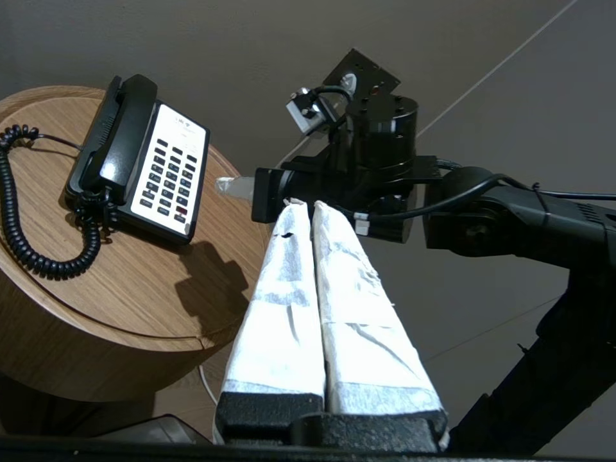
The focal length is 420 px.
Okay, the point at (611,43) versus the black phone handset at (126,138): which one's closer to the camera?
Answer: The black phone handset at (126,138)
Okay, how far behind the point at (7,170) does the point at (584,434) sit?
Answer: ~0.39 metres
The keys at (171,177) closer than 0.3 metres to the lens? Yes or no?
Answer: No
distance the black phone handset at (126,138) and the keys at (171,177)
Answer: ~0.08 metres
